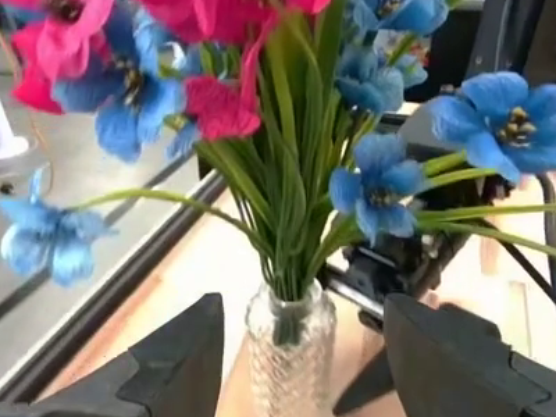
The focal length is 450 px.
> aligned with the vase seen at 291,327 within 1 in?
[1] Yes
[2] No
[2] No
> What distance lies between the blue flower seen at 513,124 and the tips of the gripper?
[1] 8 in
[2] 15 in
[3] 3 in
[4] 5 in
[3] 3 in
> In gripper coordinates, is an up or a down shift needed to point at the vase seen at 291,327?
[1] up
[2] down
[2] down
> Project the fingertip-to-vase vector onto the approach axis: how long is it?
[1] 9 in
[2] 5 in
[2] 5 in
